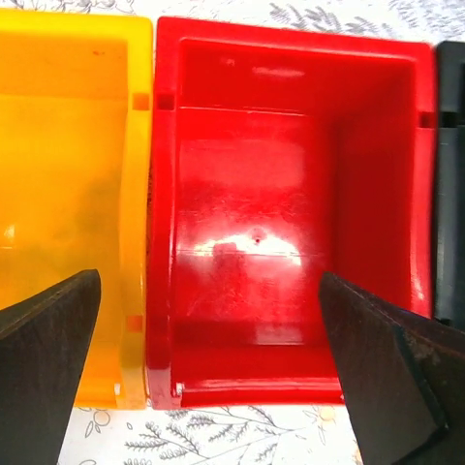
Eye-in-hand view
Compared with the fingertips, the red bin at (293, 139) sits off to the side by 0.050 m right.
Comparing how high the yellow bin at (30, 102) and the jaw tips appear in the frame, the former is higher.
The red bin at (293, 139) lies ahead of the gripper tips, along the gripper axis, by 0.114 m.
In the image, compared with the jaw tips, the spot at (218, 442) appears lower.
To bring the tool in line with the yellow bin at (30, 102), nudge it left.
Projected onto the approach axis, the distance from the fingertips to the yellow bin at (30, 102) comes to 0.119 m.
